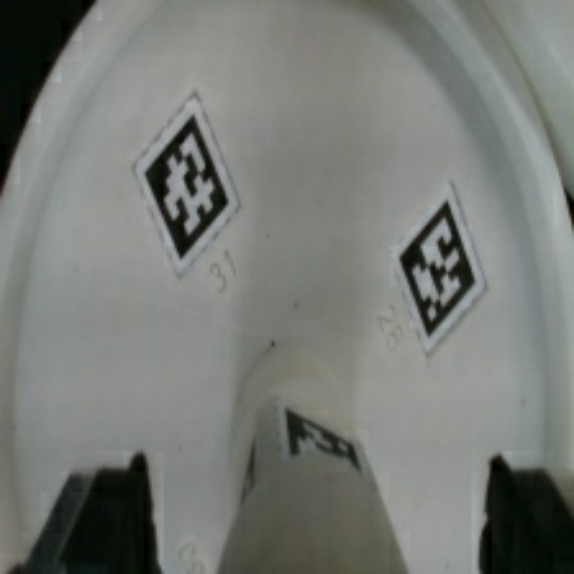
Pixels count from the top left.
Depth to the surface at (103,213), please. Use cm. About 13.5 centimetres
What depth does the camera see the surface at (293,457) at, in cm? About 8.8 centimetres
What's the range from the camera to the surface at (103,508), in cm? About 7.2 centimetres
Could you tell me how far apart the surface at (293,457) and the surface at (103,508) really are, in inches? About 1.5 inches
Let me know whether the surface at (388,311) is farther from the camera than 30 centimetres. No
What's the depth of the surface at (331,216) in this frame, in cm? About 14.1 centimetres
